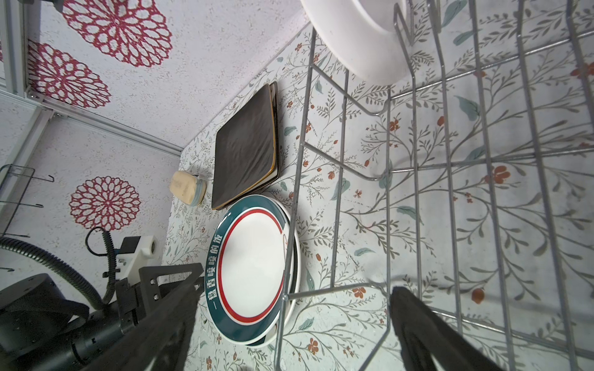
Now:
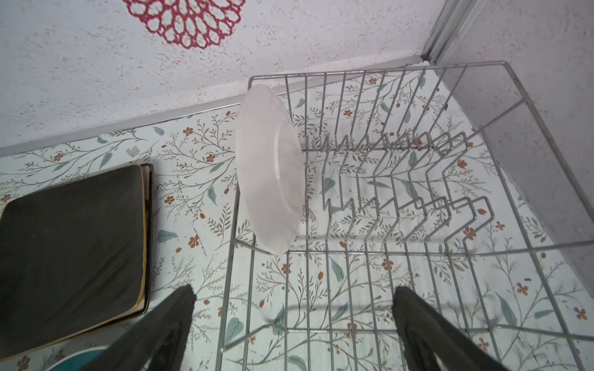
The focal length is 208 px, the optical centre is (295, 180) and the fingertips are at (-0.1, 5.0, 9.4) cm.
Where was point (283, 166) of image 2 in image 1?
out of view
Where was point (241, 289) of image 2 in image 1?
[347, 154]
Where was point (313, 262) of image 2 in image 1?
[430, 109]
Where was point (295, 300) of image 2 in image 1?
[405, 153]
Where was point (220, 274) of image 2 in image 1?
[328, 147]
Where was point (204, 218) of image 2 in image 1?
[314, 107]
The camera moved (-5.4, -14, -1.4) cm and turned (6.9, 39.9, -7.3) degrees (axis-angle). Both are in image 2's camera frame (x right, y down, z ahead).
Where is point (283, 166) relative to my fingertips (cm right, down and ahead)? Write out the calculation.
Match in image 1: out of view, so can't triangulate
Depth ≈ 21.1 cm
Right of the camera = (x - centre x) × depth / focal length = (283 - 295) × 21.1 / 208 = -1.2 cm
Down from the camera = (y - centre y) × depth / focal length = (166 - 180) × 21.1 / 208 = -1.4 cm
Offset = (right, down, depth) - fingertips = (-1.2, -1.4, 21.1) - (-0.1, 5.0, 9.4) = (-1.1, -6.4, 11.7) cm
Between the fingers? no
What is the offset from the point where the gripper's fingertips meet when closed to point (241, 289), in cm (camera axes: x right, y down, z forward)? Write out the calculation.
Match in image 1: (347, 154)
Lens distortion: small, but non-square pixels can throw off triangulation
Depth ≈ 28.0 cm
Right of the camera ≈ -7.2 cm
Down from the camera ≈ 13.7 cm
Offset = (right, down, depth) - fingertips = (-7.2, 13.7, 28.0) - (-0.1, 5.0, 9.4) = (-7.1, 8.7, 18.6) cm
Between the fingers? no
